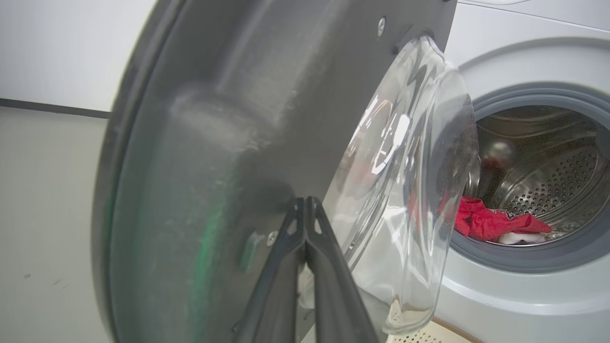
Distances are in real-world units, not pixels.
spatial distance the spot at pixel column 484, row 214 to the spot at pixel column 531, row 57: 12.4 inches
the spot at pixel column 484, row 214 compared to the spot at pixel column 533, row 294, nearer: The spot at pixel column 533, row 294
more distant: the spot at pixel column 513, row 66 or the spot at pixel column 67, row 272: The spot at pixel column 67, row 272
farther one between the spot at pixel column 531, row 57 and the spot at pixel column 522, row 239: The spot at pixel column 522, row 239
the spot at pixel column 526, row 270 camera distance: 15.4 inches
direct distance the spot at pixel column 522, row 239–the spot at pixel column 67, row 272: 39.3 inches
